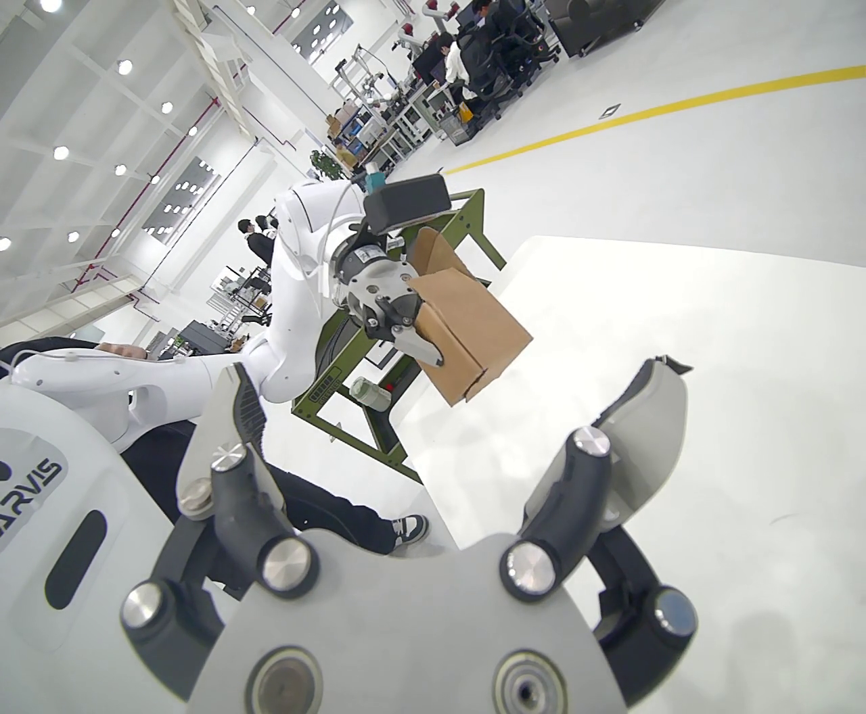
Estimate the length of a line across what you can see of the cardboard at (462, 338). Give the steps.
True span ≈ 12.2 cm
Edges: (410, 281), (497, 377)
Apparent span = √((497 - 410)² + (377 - 281)²) = 130 px
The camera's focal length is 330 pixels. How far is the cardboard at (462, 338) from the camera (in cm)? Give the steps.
Distance = focal length × true span / apparent span = 330 × 12.2 / 130 = 31.0 cm
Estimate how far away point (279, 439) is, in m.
3.11
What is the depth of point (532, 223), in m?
2.13
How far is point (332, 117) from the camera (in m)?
5.18
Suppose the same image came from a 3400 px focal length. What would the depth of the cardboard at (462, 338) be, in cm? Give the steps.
Distance = focal length × true span / apparent span = 3400 × 12.2 / 130 = 319.1 cm
